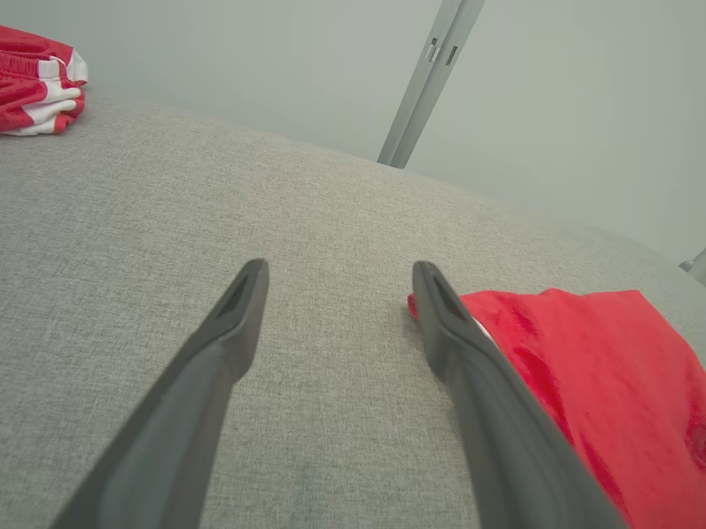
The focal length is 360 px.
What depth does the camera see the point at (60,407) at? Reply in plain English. 138 millimeters from the camera.
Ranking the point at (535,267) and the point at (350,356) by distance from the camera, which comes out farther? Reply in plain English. Looks like the point at (535,267).
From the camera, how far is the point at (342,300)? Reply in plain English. It's 231 millimeters away.
